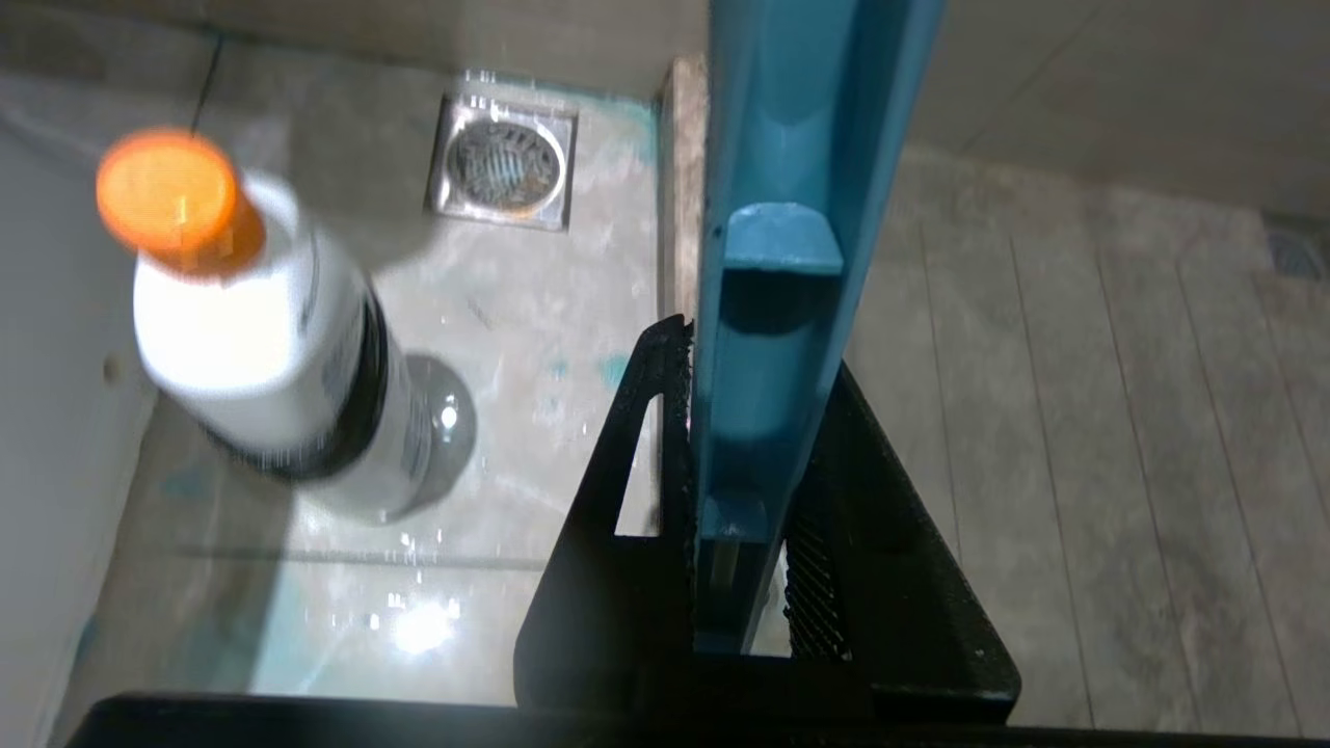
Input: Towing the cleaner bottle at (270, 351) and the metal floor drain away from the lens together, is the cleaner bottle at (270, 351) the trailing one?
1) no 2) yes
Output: 2
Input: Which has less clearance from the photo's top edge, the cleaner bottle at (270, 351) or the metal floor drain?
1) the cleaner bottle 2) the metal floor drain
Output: 2
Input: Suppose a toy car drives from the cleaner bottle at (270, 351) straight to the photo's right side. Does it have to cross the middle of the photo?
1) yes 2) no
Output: 1
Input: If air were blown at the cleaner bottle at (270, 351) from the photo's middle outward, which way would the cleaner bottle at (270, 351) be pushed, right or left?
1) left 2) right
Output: 1
